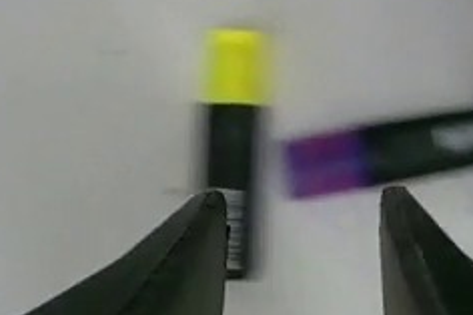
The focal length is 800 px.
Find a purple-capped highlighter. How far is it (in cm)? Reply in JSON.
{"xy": [381, 153], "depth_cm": 32.0}
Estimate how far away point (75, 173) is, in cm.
34.6
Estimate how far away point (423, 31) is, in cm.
34.3
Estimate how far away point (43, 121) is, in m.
0.35
